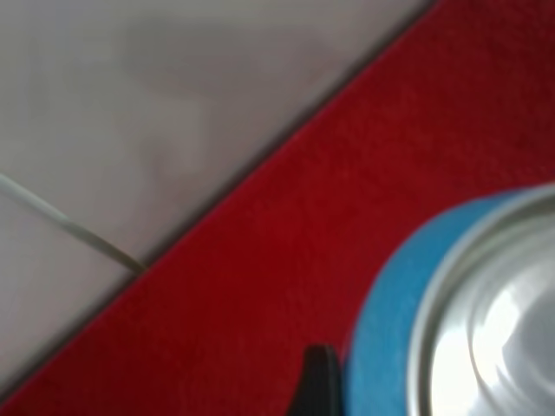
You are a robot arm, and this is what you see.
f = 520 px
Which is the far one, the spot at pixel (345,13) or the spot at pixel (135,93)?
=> The spot at pixel (345,13).
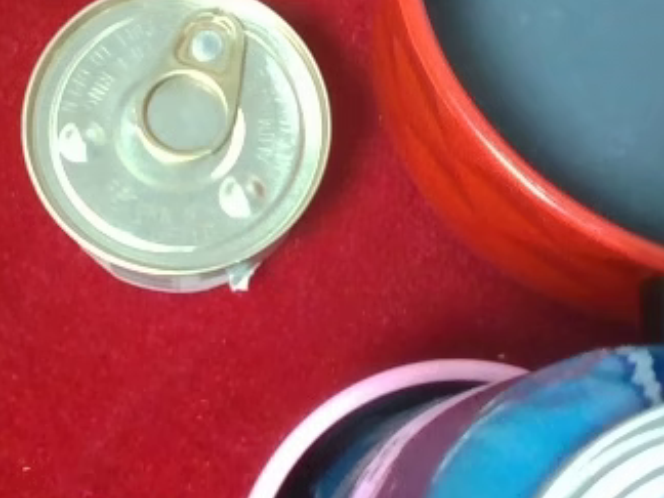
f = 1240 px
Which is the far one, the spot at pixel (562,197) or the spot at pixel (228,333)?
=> The spot at pixel (228,333).
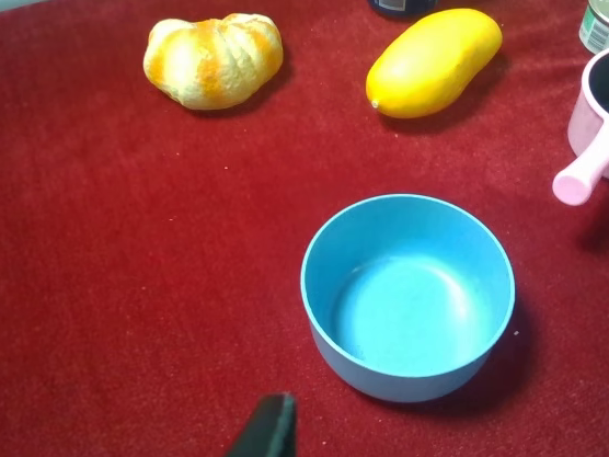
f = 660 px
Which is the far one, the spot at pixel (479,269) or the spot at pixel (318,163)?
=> The spot at pixel (318,163).
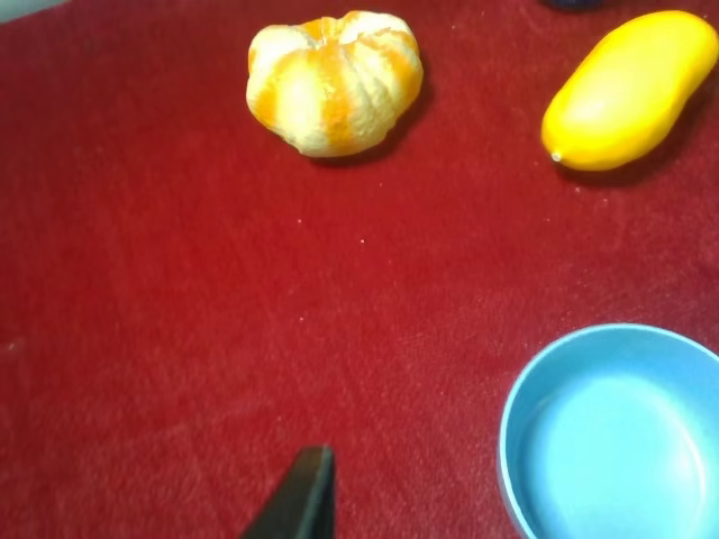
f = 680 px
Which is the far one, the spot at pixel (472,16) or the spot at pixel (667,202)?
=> The spot at pixel (472,16).
